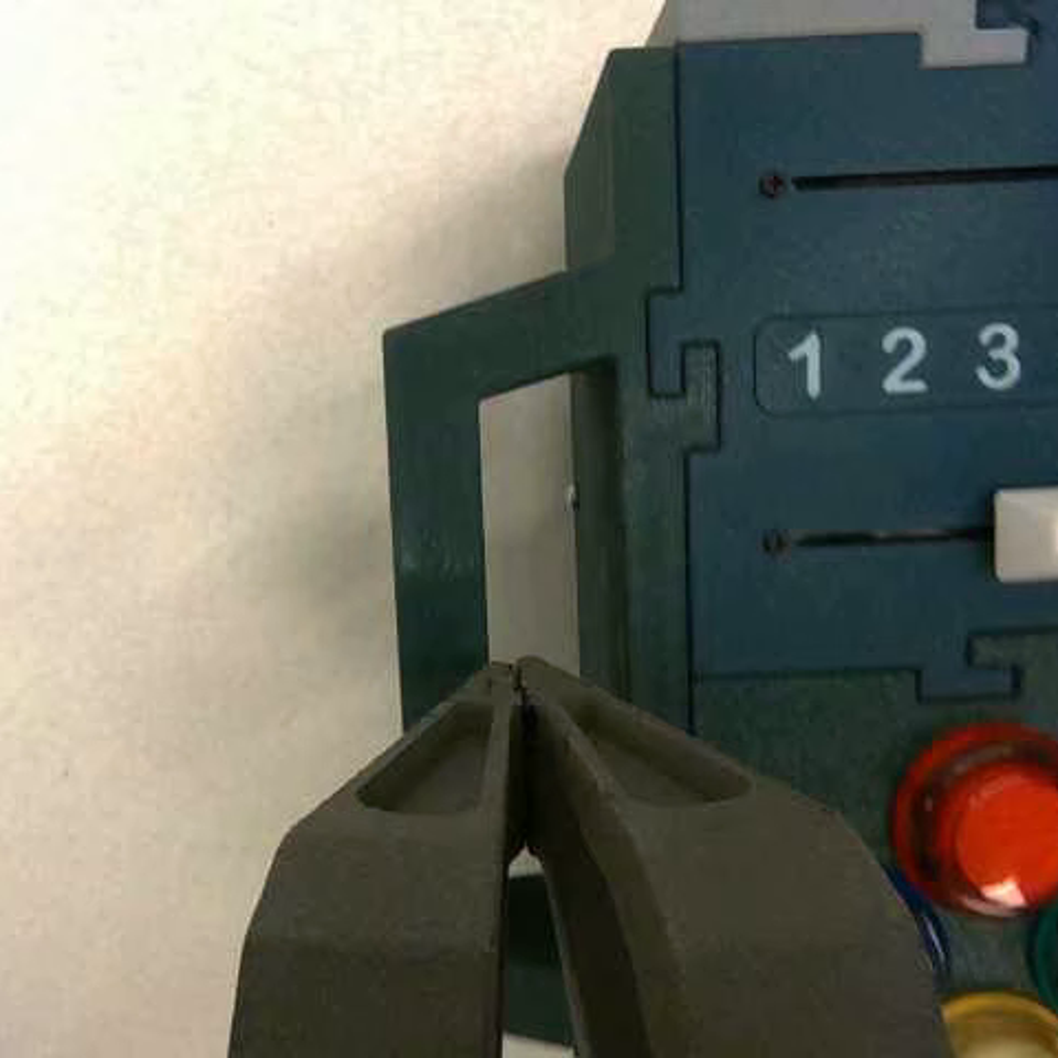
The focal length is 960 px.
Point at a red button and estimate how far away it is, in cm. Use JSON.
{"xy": [990, 805], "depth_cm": 15.2}
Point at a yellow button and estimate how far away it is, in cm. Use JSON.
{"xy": [990, 1012], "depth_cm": 15.9}
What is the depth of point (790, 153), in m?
0.148
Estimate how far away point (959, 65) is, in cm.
14.6
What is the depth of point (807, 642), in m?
0.156
